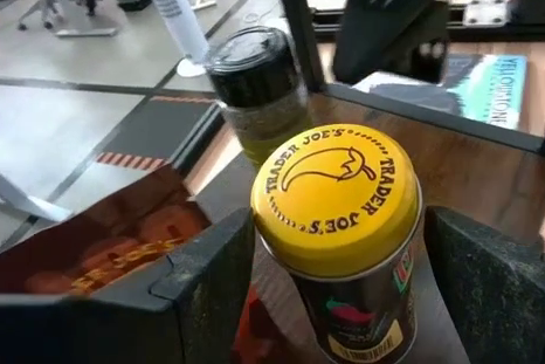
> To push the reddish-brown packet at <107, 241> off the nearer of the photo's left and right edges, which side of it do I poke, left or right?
right
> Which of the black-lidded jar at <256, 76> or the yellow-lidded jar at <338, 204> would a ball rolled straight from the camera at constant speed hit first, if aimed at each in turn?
the yellow-lidded jar
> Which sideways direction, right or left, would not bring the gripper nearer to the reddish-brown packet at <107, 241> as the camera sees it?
right
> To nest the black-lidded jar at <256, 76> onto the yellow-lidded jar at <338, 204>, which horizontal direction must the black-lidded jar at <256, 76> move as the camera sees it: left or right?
right
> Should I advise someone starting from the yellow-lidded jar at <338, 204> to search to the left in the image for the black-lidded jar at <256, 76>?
yes
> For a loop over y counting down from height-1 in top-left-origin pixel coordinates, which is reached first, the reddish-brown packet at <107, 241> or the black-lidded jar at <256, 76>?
the reddish-brown packet
